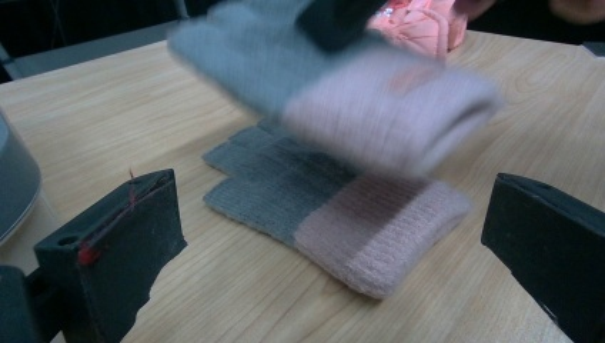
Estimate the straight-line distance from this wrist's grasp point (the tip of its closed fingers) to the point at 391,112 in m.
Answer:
0.038

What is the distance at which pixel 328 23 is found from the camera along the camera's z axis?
13.3 cm

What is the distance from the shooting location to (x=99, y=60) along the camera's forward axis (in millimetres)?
433

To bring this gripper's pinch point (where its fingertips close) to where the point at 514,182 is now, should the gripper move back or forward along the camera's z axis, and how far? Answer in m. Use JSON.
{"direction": "back", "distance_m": 0.034}

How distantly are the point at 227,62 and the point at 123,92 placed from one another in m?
0.258

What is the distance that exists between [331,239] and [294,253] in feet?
0.068

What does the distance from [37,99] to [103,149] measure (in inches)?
6.73

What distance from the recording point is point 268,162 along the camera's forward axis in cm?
20.3

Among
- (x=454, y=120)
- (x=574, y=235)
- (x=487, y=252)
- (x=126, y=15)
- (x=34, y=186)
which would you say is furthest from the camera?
(x=126, y=15)

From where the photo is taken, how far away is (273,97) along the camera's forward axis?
0.122 m

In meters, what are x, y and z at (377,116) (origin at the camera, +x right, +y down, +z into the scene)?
(0.028, -0.020, 0.114)

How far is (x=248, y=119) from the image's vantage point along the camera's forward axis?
26.8cm

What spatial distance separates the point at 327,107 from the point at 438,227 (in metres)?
0.086

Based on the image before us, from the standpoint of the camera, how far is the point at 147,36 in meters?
1.376

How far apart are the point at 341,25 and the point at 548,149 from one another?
17.6 cm

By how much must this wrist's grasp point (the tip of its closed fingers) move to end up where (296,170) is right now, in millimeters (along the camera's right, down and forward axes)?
(-14, -8, 81)

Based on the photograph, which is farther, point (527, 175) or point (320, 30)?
point (527, 175)

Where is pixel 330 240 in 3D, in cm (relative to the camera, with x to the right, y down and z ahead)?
(1.3, 3.3, 14.9)

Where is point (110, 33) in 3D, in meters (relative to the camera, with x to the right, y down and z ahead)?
(-0.850, -0.611, 1.360)

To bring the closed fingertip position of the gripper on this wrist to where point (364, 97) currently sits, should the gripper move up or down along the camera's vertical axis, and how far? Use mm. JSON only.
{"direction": "up", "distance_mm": 36}

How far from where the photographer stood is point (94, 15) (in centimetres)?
129.6

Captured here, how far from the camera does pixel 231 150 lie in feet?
0.727

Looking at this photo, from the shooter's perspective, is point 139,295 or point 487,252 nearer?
point 139,295

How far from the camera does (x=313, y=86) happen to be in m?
0.125

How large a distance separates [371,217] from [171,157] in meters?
0.154

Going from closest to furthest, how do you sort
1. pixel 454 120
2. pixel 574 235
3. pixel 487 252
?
pixel 574 235, pixel 454 120, pixel 487 252

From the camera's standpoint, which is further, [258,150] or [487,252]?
[258,150]
